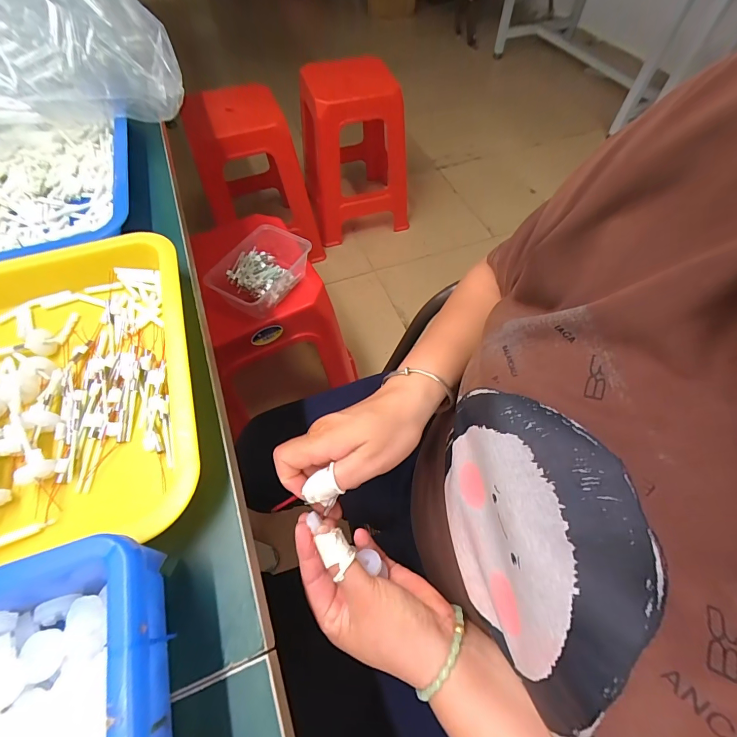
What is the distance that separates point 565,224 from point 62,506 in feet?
1.190

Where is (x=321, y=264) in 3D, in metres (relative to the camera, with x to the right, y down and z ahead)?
(-0.169, -0.377, 1.332)

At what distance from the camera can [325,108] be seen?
1.080m

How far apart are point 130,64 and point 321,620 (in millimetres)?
591

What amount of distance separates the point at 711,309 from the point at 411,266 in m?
1.204

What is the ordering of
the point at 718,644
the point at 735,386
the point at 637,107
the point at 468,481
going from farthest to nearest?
the point at 637,107
the point at 468,481
the point at 735,386
the point at 718,644

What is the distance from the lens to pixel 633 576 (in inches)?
6.85

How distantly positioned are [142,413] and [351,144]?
4.297 feet

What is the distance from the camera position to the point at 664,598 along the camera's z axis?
16.4 centimetres

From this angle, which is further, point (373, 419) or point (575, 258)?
point (373, 419)

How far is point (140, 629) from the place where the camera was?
15.9 cm

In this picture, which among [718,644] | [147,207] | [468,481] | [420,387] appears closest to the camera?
[718,644]

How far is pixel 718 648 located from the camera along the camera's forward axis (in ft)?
0.483

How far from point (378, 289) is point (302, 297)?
0.620 metres

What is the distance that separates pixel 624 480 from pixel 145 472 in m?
0.289

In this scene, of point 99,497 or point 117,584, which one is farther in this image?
point 99,497

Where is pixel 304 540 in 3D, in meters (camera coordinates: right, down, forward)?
(-0.049, 0.131, 0.279)

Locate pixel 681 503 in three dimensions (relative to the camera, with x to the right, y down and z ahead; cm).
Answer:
(15.2, 6.6, 17.8)

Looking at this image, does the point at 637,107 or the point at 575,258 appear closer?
the point at 575,258

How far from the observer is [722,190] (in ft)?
0.586

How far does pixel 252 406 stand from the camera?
108.9cm

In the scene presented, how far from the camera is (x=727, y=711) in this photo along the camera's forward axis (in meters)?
0.137

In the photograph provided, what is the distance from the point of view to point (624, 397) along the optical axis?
20.0 cm
